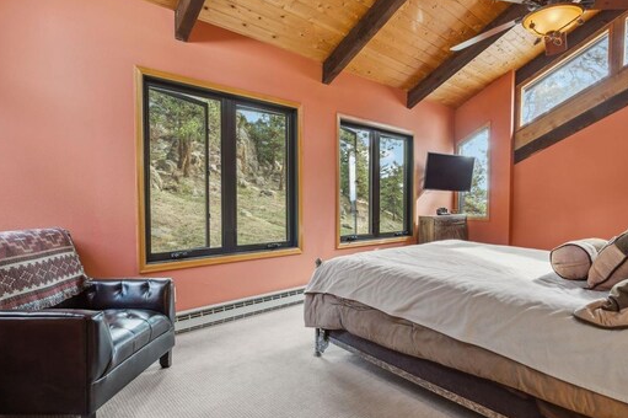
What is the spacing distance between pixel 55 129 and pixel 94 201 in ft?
1.89

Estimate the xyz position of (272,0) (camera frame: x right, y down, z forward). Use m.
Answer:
(-0.38, -1.96, 3.16)

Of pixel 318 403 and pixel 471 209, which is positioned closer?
pixel 318 403

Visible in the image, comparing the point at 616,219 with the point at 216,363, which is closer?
the point at 216,363

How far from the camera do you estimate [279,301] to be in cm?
369

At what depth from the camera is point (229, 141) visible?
351cm

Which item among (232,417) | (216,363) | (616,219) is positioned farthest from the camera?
(616,219)

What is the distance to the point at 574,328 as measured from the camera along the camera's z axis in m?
1.20

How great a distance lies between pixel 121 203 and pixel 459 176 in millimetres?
4415

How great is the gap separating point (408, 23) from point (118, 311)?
3.98m

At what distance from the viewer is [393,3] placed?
322cm

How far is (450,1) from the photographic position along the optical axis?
11.6 feet

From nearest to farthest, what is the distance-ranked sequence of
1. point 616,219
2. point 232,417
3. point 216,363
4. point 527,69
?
point 232,417, point 216,363, point 616,219, point 527,69

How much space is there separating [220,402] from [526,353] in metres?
1.67

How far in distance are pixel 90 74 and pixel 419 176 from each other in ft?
13.9

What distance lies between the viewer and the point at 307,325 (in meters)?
2.45

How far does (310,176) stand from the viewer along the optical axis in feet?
13.1

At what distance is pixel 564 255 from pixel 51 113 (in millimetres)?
3594

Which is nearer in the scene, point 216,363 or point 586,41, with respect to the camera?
point 216,363

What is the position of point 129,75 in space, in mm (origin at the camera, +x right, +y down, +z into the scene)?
(-1531, -1119, 2904)

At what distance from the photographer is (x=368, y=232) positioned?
475 centimetres

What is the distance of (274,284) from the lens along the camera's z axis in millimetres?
3733

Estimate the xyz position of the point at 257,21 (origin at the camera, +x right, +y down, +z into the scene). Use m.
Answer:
(-0.55, -1.86, 3.34)
